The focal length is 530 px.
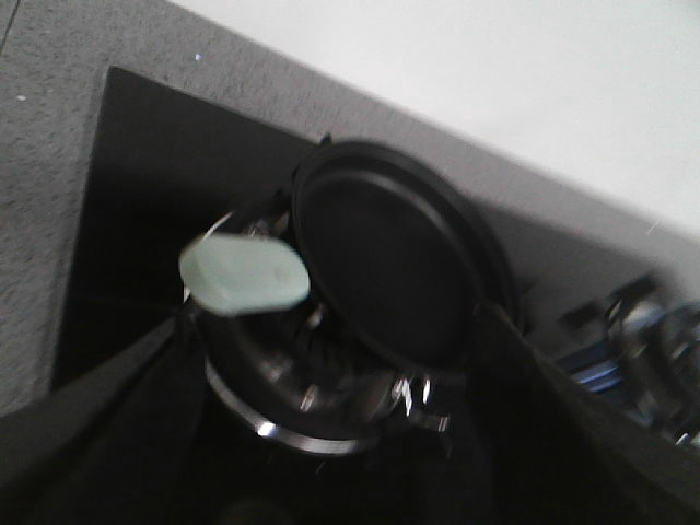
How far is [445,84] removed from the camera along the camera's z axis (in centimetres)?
55.9

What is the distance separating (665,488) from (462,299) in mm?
291

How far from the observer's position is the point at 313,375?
1.002 feet

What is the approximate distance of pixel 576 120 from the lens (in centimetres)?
63.0

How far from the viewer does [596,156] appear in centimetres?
69.4

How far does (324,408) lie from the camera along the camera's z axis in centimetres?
31.0

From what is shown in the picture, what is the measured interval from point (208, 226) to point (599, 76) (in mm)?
450

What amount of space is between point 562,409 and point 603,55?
0.558m

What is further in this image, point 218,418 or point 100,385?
point 218,418

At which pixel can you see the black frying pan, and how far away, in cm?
[394,256], 33.7 cm

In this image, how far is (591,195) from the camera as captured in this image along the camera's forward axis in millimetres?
744

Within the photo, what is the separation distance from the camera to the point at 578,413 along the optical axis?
0.261 feet

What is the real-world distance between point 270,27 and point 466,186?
252 mm

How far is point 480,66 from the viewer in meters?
0.544

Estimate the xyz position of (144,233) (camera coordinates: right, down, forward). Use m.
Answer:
(-0.124, -0.003, 0.325)

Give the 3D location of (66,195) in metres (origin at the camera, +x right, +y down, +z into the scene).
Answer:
(-0.164, -0.025, 0.312)

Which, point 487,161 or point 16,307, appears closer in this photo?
point 16,307

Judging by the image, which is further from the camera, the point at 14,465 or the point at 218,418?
the point at 218,418
